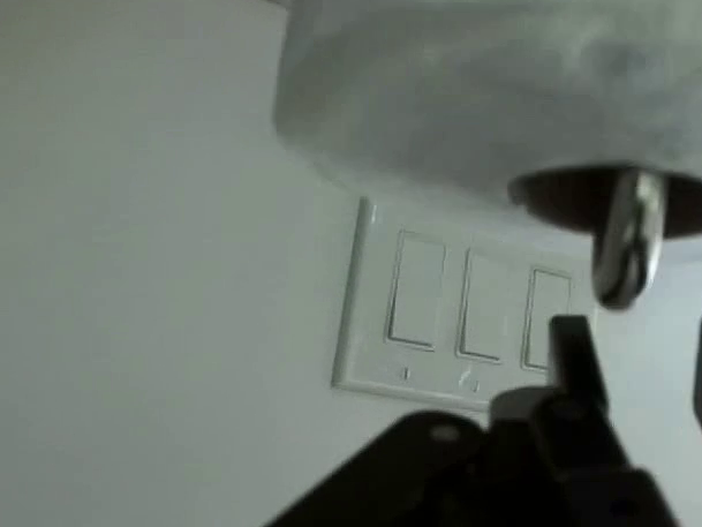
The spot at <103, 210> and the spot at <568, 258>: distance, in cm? 27.2 cm
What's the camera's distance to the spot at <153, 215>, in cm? 45.1 cm
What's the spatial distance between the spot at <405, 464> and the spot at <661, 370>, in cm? 48.9 cm
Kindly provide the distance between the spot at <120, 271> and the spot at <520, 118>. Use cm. 34.5 cm
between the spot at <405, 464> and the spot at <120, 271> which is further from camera the spot at <120, 271>
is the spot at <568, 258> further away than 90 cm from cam no
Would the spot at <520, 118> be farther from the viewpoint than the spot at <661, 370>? no
